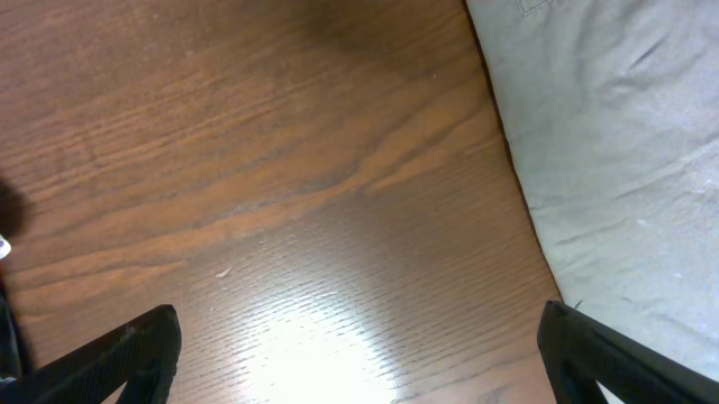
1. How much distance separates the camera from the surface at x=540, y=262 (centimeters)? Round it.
Approximately 27 centimeters.
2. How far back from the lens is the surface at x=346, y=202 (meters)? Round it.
Approximately 0.26 meters.
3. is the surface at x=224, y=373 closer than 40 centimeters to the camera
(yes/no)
Yes.
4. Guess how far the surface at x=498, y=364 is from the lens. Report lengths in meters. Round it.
Approximately 0.28 meters.
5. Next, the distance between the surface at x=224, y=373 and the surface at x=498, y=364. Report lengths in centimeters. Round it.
Approximately 21 centimeters.
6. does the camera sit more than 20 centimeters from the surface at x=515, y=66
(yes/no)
Yes.
